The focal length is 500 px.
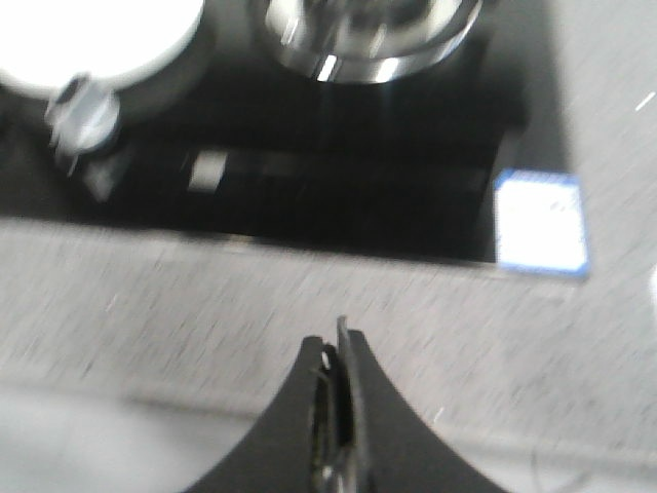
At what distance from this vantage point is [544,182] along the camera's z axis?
30.9 centimetres

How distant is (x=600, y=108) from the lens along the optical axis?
352mm

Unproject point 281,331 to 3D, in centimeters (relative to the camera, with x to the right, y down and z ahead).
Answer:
(-2.3, 5.1, 26.8)

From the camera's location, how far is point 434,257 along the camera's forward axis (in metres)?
0.28

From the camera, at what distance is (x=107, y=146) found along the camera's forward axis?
34.3cm

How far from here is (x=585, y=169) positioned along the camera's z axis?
1.054ft

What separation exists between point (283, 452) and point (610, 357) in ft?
0.77

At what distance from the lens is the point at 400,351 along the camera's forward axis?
0.26m

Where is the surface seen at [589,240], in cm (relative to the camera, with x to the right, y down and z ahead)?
(15.1, 0.4, 29.1)

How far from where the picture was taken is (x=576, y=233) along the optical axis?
289mm

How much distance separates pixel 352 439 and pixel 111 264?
10.03 inches

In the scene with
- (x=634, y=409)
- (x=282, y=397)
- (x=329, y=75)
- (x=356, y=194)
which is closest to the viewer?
(x=282, y=397)

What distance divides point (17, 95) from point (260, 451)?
0.40m

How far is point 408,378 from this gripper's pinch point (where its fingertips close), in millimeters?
144

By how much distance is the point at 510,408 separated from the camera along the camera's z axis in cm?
24.0

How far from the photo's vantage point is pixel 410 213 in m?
0.30

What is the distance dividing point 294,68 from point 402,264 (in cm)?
18.4

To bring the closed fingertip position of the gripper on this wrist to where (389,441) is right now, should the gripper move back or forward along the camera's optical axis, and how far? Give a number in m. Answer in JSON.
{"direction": "back", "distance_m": 0.044}

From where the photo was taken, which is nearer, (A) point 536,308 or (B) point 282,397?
(B) point 282,397

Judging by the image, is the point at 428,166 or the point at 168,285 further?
the point at 428,166

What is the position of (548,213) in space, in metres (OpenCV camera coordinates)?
(0.130, -0.012, 0.296)

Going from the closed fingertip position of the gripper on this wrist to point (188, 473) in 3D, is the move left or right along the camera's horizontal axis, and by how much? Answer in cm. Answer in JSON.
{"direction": "left", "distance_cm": 6.5}

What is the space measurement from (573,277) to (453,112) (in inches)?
5.39

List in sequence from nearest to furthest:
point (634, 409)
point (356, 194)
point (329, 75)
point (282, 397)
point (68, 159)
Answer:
point (282, 397) < point (634, 409) < point (356, 194) < point (68, 159) < point (329, 75)

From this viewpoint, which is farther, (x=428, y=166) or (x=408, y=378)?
(x=428, y=166)

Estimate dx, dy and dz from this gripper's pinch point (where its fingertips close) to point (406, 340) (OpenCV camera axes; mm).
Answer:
(39, 23, 144)

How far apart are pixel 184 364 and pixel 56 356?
0.07 m
